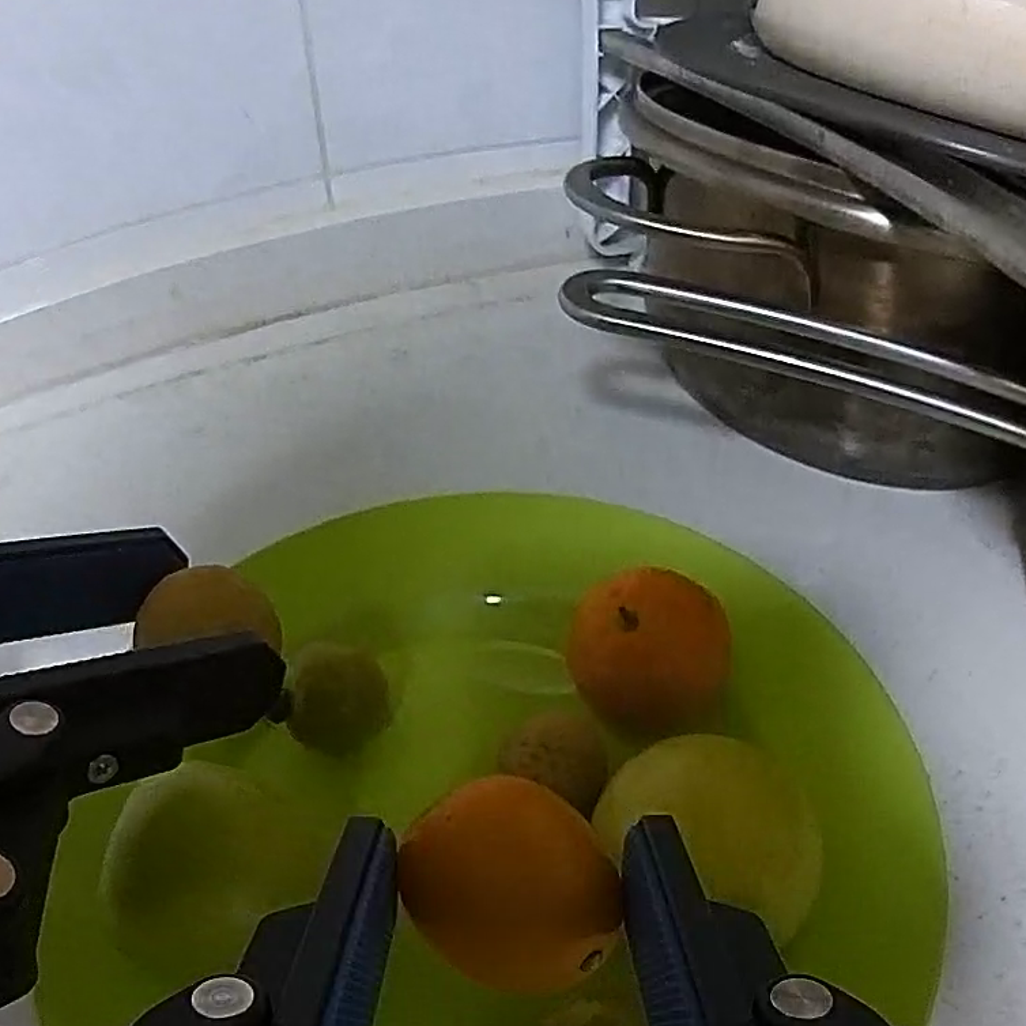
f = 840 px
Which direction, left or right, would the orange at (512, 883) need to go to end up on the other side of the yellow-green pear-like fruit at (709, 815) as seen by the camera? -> right
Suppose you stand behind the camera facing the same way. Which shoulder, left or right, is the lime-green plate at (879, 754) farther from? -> left
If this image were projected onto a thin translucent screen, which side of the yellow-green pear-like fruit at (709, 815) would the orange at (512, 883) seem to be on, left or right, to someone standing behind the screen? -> right
